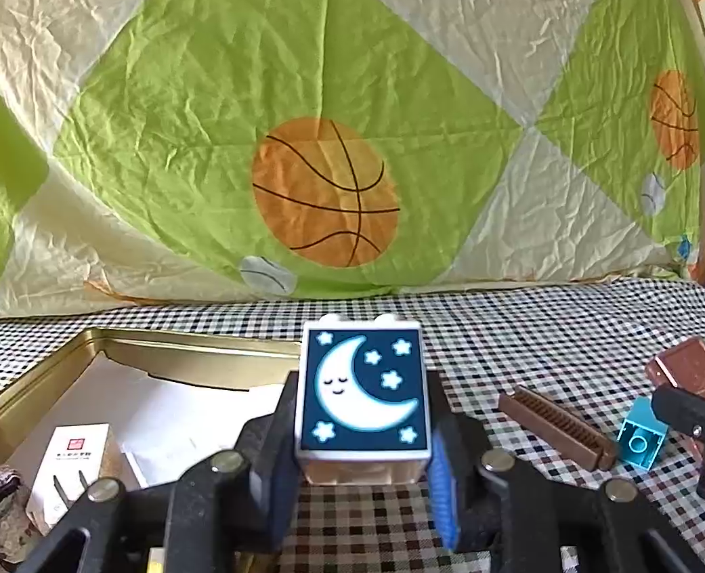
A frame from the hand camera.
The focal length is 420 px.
Q: Checking: how far is the small turquoise brick seen at (x=641, y=441) from my camera right now?
A: Approx. 20.3 cm
Q: Find the distance between the spot at (x=33, y=224) and the camera.
A: Approx. 37.4 cm
Q: How far is the white box seen at (x=76, y=458) from where the picture was taken?
A: Approx. 17.9 cm
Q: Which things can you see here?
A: There is a block with a moon picture, an open gold tin, a small white box, a brown ridged object, a teal block and a checkered cloth, with a basketball-patterned fabric behind.
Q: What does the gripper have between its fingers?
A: It is holding a white block with a sleeping moon and stars on a dark blue face.
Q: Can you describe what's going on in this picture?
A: A black gripper holds up a decorated toy block over a black-and-white checkered cloth, with an open gold tin to the left, a few small objects to the right and a green and cream fabric in the background.
